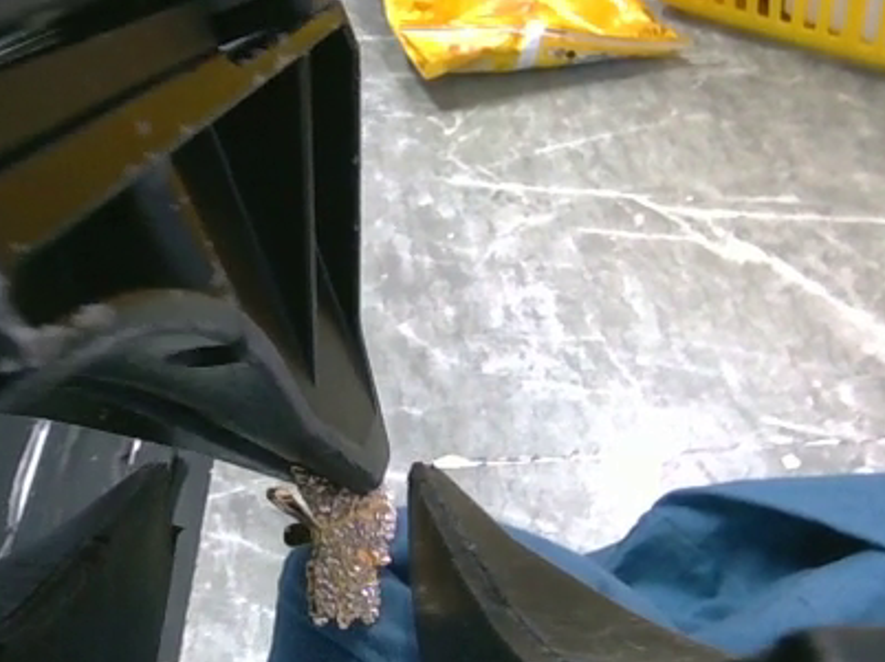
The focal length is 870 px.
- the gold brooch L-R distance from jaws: 1.1 centimeters right
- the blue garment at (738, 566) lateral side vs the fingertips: Right
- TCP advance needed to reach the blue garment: 6.5 centimeters
